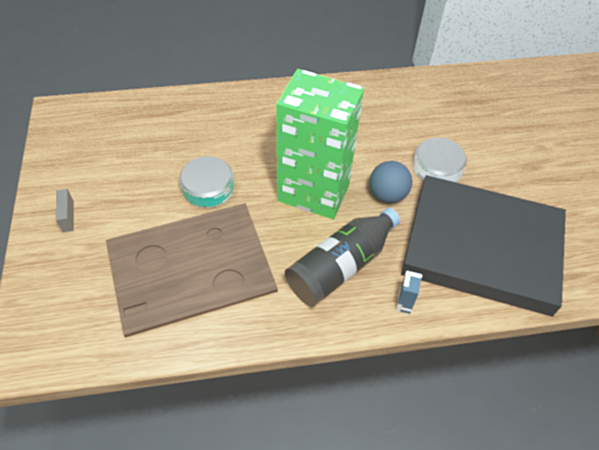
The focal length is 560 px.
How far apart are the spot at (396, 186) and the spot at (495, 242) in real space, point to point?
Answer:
167 millimetres
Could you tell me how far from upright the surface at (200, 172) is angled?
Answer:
90 degrees
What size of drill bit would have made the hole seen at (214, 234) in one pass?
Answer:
24 millimetres
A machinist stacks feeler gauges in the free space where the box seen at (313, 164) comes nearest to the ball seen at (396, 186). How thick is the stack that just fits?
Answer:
30 millimetres
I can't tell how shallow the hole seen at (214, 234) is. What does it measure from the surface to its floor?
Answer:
4 millimetres
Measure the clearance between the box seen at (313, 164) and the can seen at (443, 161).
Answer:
115 millimetres
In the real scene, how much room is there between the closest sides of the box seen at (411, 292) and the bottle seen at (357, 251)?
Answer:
54 millimetres
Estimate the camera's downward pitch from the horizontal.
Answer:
55 degrees
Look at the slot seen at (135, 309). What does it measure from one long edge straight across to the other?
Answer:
13 millimetres
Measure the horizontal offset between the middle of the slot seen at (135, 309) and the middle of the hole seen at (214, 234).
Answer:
160 millimetres
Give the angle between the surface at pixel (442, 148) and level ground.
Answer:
0 degrees
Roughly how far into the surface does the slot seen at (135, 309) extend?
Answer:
5 millimetres
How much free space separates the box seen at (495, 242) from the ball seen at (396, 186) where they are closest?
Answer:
16 millimetres
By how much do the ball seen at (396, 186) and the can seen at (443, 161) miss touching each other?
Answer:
32 millimetres
